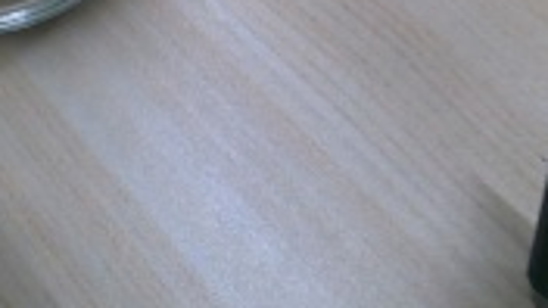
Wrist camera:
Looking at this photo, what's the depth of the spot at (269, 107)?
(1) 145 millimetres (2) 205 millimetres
1
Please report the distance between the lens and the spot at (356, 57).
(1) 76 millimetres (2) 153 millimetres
2
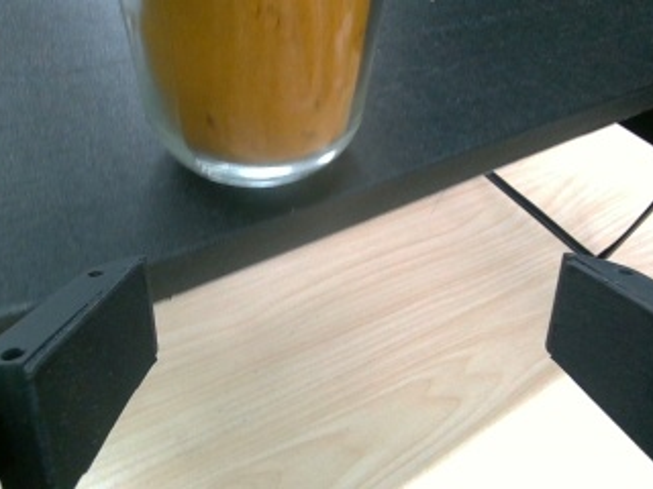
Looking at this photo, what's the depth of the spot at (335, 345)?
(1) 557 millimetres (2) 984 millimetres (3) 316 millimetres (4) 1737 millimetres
3
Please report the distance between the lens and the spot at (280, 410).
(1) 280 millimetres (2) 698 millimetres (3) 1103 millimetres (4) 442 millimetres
1
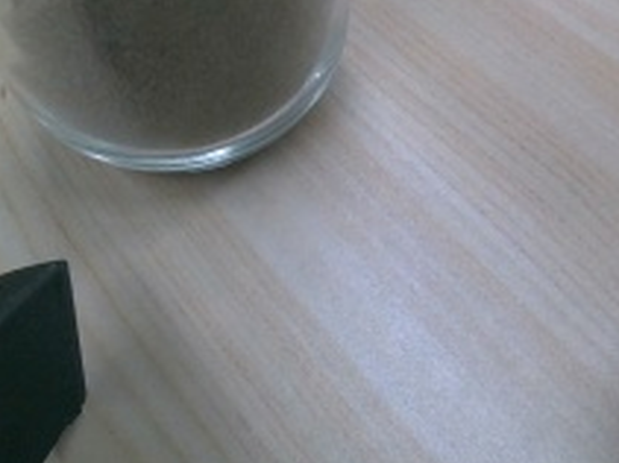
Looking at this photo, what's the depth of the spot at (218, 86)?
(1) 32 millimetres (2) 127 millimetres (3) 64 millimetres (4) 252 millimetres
2
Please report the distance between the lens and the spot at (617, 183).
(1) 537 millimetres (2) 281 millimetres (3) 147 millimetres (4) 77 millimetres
3
